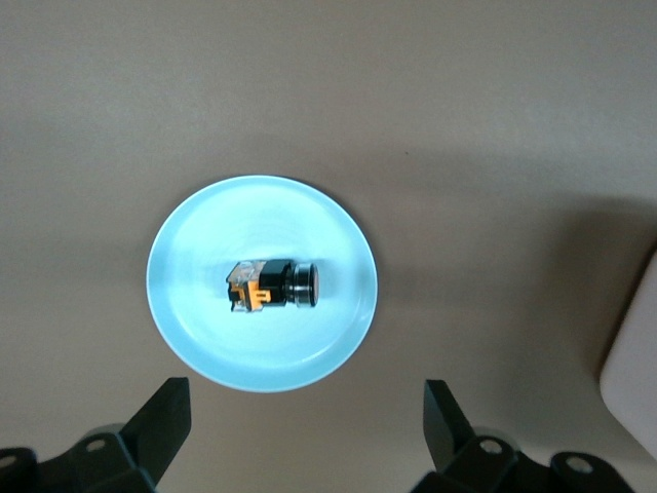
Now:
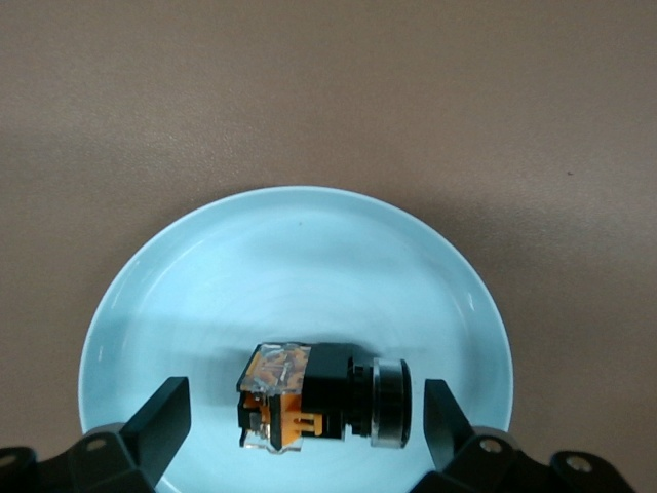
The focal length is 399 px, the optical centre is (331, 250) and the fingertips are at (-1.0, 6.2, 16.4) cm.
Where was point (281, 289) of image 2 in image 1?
[250, 230]
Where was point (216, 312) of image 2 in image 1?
[215, 244]
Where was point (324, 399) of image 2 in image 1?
[269, 283]
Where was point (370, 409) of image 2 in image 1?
[293, 288]
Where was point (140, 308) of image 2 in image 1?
[173, 245]
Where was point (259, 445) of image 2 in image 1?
[241, 310]
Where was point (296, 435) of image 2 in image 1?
[258, 303]
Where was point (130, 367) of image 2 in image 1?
[172, 274]
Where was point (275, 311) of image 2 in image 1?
[246, 243]
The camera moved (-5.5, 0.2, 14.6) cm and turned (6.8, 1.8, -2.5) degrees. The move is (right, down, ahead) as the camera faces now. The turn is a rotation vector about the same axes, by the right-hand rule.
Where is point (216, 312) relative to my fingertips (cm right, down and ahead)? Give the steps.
In image 1: (215, 244)
Lens distortion: small
With the camera's turn undone = (215, 244) rotated by (-6.8, -1.8, 2.5) degrees = (200, 286)
Disparity in y = 286 - 312 = -26 px
Pixels from centre = 286 - 250 = 36 px
Depth = (focal length * move down - pixels from centre * move ahead) / disparity = (399 * 0.2 - 36 * 14.6) / (-26) = (79.8 - 525.6) / (-26) = -445.8 / (-26) = 17.1 cm
Right of the camera = (x - centre x) * depth / focal length = (216 - 331) * 17.1 / 399 = -4.9 cm
Down from the camera = (y - centre y) * depth / focal length = (312 - 250) * 17.1 / 399 = 2.7 cm
Offset = (right, down, depth) - fingertips = (-4.9, 2.7, 17.1) - (-1.0, 6.2, 16.4) = (-3.9, -3.5, 0.7) cm
Would closing now pinch that exact spot? no
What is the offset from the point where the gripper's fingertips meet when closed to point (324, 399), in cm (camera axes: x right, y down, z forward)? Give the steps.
In image 1: (269, 283)
Lens distortion: small
With the camera's turn undone = (269, 283) rotated by (-6.8, -1.8, 2.5) degrees = (252, 329)
Disparity in x = 252 - 324 = -72 px
Pixels from centre = 252 - 331 = -79 px
Depth = (focal length * move right - pixels from centre * move ahead) / disparity = (399 * (-5.5) - (-79) * 14.6) / (-72) = (-2194.5 - (-1153.4)) / (-72) = -1041.1 / (-72) = 14.5 cm
Right of the camera = (x - centre x) * depth / focal length = (324 - 331) * 14.5 / 399 = -0.3 cm
Down from the camera = (y - centre y) * depth / focal length = (399 - 250) * 14.5 / 399 = 5.4 cm
Offset = (right, down, depth) - fingertips = (-0.3, 5.4, 14.5) - (-1.0, 6.2, 16.4) = (0.7, -0.8, -1.9) cm
Would closing now pinch that exact spot? yes
